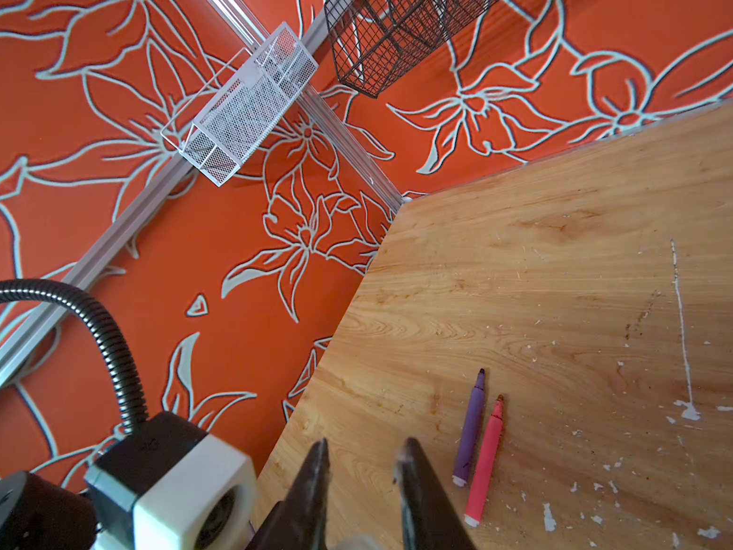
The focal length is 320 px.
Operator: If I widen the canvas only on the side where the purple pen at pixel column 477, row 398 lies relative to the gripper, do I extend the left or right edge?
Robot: right
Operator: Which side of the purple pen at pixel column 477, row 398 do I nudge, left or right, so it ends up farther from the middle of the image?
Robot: left
